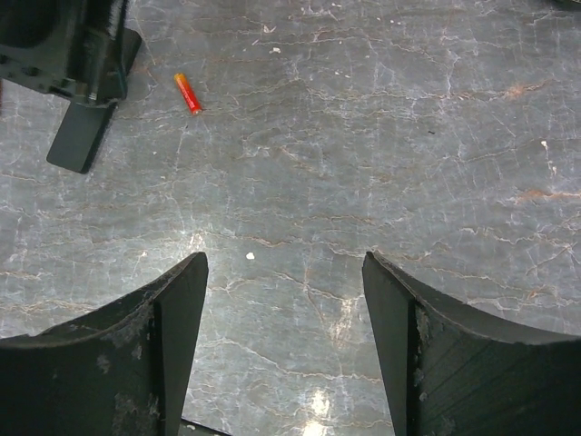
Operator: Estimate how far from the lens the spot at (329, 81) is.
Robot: 34.2 centimeters
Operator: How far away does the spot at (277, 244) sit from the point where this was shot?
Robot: 32.2 centimeters
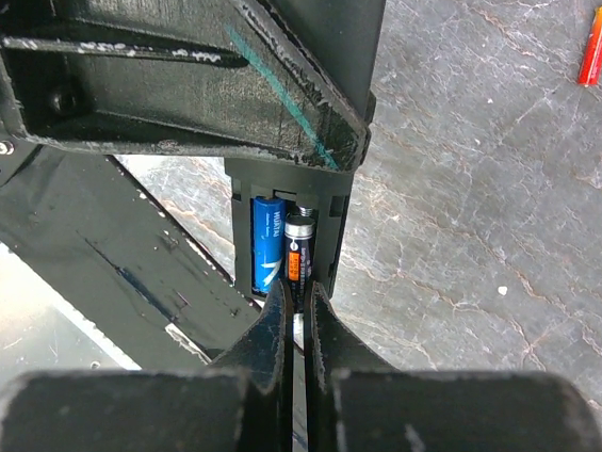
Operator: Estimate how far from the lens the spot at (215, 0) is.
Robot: 8.6 centimeters
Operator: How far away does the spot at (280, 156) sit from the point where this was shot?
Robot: 10.5 centimeters
